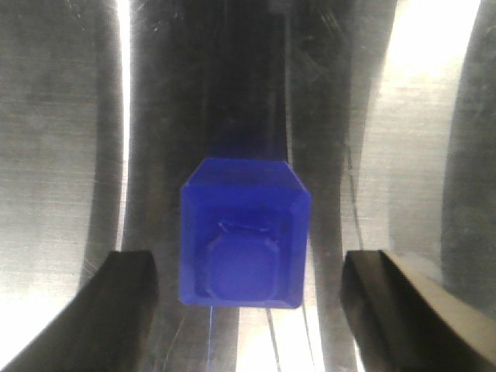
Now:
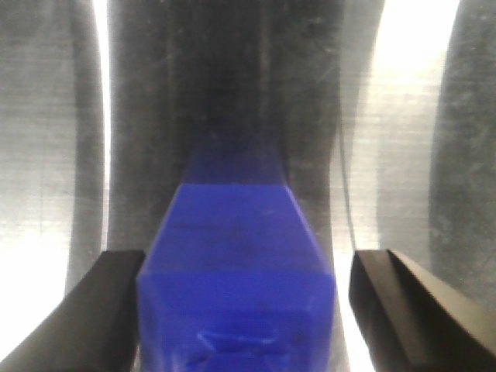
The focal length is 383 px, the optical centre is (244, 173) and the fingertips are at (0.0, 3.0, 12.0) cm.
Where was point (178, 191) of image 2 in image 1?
[203, 161]
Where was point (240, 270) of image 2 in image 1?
[246, 187]
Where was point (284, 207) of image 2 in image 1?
[282, 168]
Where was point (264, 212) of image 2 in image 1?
[267, 169]
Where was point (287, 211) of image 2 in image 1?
[284, 170]
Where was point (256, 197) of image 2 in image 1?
[261, 165]
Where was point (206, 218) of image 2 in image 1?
[223, 171]
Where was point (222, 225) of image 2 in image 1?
[234, 174]
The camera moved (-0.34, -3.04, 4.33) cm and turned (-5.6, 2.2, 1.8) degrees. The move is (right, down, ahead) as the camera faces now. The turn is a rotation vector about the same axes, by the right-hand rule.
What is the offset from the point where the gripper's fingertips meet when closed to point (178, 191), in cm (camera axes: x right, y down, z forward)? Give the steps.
In image 1: (203, 161)
Lens distortion: small
With the camera's turn undone = (203, 161) rotated by (5.6, -2.2, -1.8) degrees = (187, 125)
Disparity in y = 125 - 191 = -66 px
Pixels from centre = 125 - 173 = -48 px
Depth = (focal length * move down - pixels from centre * move ahead) / disparity = (383 * (-3.04) - (-48) * 4.33) / (-66) = (-1164.32 - (-207.84)) / (-66) = -956.48 / (-66) = 14.5 cm
Right of the camera = (x - centre x) * depth / focal length = (178 - 244) * 14.5 / 383 = -2.5 cm
Down from the camera = (y - centre y) * depth / focal length = (191 - 173) * 14.5 / 383 = 0.7 cm
Offset = (right, down, depth) - fingertips = (-2.5, 0.7, 14.5) - (0.0, 3.0, 12.0) = (-2.5, -2.3, 2.5) cm
Would closing now pinch that exact spot? no
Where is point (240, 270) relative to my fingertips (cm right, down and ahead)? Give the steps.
In image 1: (246, 187)
Lens distortion: small
With the camera's turn undone = (246, 187) rotated by (5.6, -2.2, -1.8) degrees = (231, 150)
Disparity in y = 150 - 270 = -120 px
Pixels from centre = 150 - 173 = -23 px
Depth = (focal length * move down - pixels from centre * move ahead) / disparity = (383 * (-3.04) - (-23) * 4.33) / (-120) = (-1164.32 - (-99.59)) / (-120) = -1064.73 / (-120) = 8.9 cm
Right of the camera = (x - centre x) * depth / focal length = (240 - 244) * 8.9 / 383 = -0.1 cm
Down from the camera = (y - centre y) * depth / focal length = (270 - 173) * 8.9 / 383 = 2.3 cm
Offset = (right, down, depth) - fingertips = (-0.1, 2.3, 8.9) - (0.0, 3.0, 12.0) = (-0.1, -0.7, -3.1) cm
Would closing now pinch that exact spot? no
